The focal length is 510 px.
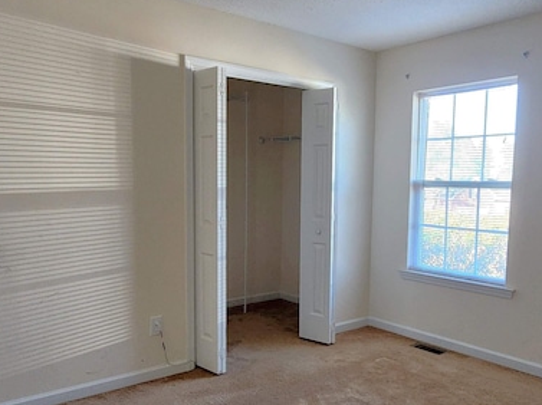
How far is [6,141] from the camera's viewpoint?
295 cm

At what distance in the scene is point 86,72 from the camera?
3211mm

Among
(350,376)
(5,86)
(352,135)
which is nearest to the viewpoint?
(5,86)

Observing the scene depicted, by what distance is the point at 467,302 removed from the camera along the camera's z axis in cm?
393

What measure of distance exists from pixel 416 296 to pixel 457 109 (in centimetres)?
162

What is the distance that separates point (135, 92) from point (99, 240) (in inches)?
38.8

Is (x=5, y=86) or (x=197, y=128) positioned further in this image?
(x=197, y=128)

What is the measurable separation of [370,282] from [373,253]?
28cm

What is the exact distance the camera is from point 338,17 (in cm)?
380

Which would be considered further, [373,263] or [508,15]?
[373,263]

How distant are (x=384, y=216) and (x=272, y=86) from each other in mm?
2087

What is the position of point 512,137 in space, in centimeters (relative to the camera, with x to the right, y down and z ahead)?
(179, -48, 369)

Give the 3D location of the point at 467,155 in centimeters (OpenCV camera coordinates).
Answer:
(158, -37, 401)

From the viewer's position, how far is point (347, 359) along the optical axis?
383 centimetres

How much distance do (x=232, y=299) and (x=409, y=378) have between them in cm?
254

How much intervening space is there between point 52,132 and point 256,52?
164 centimetres

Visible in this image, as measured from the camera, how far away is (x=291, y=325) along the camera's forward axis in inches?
189

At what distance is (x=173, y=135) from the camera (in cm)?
357

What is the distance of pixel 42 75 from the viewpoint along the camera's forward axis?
3.06 meters

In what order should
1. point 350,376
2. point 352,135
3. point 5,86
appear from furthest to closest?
point 352,135
point 350,376
point 5,86

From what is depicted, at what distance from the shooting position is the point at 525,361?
3559 mm

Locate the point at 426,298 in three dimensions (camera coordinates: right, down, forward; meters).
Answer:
(1.34, 0.83, 4.26)

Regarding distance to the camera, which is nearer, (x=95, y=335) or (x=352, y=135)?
(x=95, y=335)
